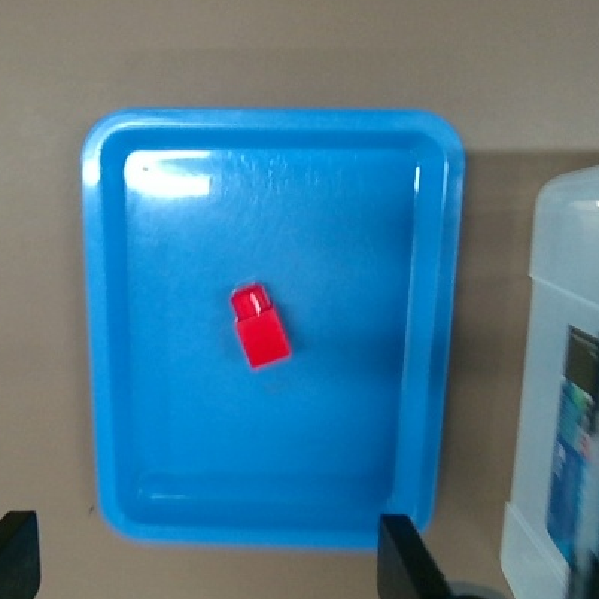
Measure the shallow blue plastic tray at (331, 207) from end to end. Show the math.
Actual span ≈ 33.0 cm
Edges: (272, 111), (272, 544)
Span in the image = 544 - 111 = 433 px
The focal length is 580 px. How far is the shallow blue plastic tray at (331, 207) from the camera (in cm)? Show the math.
Distance = focal length × actual span / span in the image = 580 × 33.0 / 433 = 44.2 cm
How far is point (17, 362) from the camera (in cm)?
46.4
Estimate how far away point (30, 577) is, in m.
0.147
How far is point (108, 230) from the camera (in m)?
0.419
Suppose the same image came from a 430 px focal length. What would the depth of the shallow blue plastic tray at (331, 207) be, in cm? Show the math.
Distance = focal length × actual span / span in the image = 430 × 33.0 / 433 = 32.8 cm
